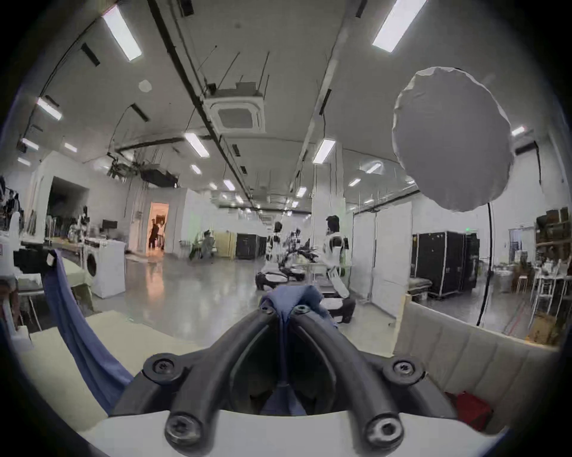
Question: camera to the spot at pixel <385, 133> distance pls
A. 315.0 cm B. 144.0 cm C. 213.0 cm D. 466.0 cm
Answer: D

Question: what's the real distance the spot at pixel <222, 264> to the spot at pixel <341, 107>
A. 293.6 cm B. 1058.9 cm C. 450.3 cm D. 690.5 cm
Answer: D

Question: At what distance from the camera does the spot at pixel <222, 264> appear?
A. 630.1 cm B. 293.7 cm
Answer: A

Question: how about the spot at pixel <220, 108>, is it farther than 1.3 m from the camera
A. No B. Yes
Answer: B

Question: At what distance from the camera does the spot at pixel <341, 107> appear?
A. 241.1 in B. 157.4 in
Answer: B

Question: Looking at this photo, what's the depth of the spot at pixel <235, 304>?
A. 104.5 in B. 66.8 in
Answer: A

